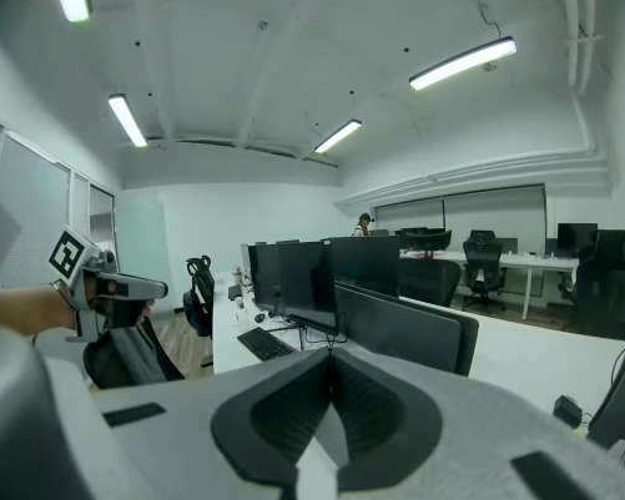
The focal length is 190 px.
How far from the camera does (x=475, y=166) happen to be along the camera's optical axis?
6.558 ft

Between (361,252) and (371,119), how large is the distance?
3.49 m

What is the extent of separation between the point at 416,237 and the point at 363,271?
0.72 m

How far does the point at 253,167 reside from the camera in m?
4.25

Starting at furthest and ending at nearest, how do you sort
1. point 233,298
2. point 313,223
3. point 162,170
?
1. point 313,223
2. point 162,170
3. point 233,298

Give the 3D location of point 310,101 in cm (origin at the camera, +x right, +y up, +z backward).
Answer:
(-8.9, 257.0, -279.2)

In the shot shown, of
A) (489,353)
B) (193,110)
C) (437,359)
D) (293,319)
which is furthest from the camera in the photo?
(193,110)

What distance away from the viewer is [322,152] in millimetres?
4901

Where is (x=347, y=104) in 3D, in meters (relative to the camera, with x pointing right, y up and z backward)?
(0.563, 2.574, -2.802)

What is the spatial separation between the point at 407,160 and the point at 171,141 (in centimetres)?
479.2

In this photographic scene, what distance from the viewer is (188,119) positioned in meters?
2.89

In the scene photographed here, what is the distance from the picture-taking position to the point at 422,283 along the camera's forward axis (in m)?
1.30

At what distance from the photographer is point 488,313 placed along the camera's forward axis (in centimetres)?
189.2

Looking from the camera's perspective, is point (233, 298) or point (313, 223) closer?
point (233, 298)

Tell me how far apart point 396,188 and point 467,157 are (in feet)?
4.72

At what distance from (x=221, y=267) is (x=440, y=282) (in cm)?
392.4

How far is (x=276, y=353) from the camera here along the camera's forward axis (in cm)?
73.9

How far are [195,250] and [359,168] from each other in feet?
14.16

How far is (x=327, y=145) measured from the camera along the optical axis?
3.21 metres

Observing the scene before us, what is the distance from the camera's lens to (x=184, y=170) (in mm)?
3526

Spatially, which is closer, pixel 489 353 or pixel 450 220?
pixel 489 353

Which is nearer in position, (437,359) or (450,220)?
(437,359)

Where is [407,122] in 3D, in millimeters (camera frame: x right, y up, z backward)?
(1817, 2545, -3041)
